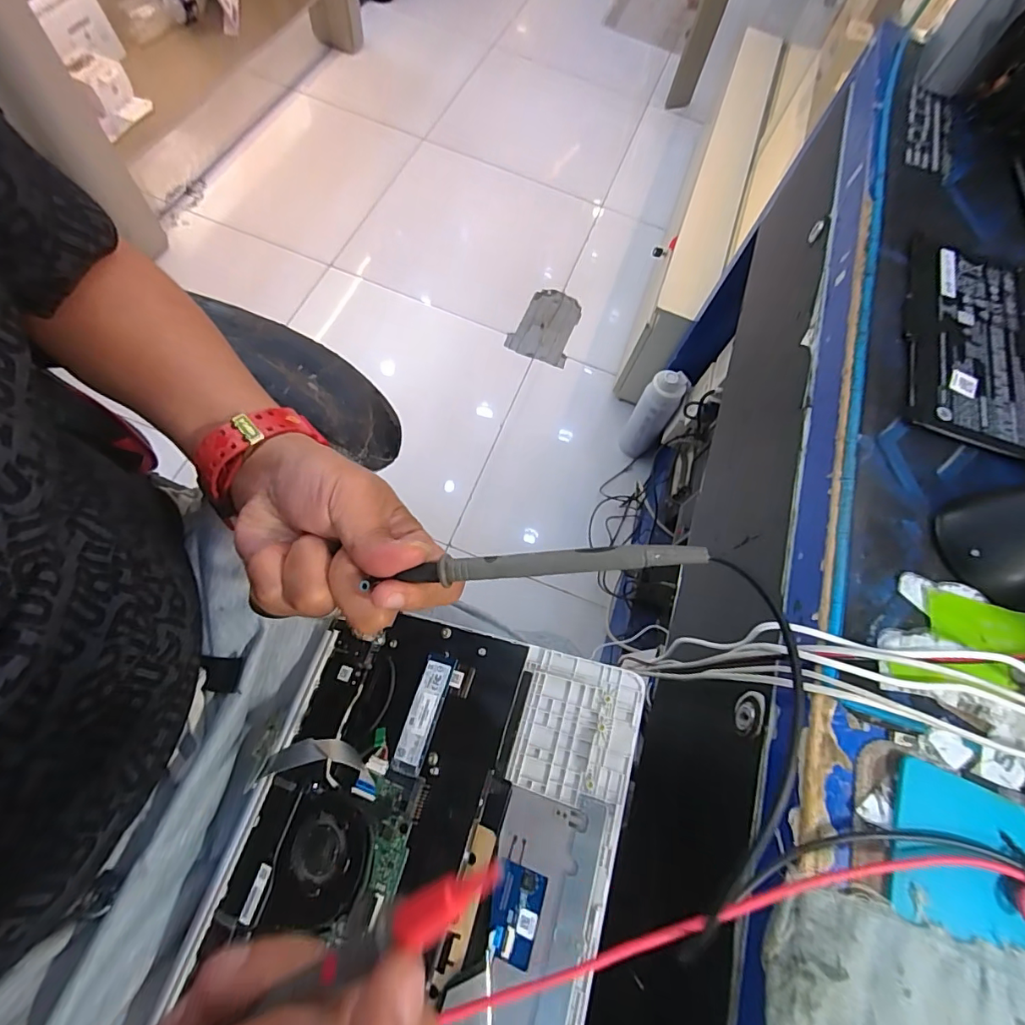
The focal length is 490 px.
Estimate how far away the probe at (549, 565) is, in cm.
20.5
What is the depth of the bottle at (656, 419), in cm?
109.7
